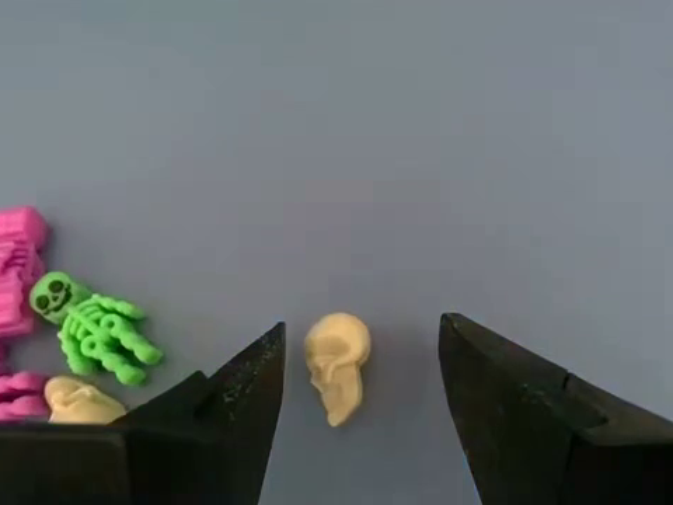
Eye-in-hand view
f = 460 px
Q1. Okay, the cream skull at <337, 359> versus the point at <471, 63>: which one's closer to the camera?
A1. the cream skull at <337, 359>

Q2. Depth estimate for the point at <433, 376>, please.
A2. 0.112 metres

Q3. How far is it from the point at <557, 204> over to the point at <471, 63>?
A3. 0.052 metres

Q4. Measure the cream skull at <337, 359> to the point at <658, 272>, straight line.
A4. 0.088 metres

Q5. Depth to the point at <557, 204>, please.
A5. 0.129 metres

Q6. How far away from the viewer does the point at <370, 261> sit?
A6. 0.122 metres

